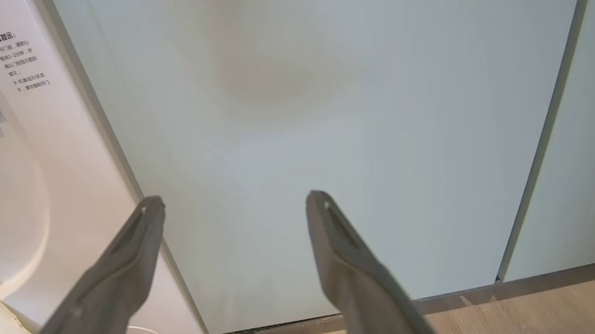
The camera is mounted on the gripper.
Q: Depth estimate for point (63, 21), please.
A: 228 millimetres.
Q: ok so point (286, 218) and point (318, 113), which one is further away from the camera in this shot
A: Point (286, 218).
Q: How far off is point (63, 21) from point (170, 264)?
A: 291 millimetres.
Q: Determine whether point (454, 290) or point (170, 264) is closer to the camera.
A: Point (170, 264).
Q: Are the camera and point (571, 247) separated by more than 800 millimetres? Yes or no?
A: No.
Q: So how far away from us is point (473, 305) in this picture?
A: 609 millimetres.
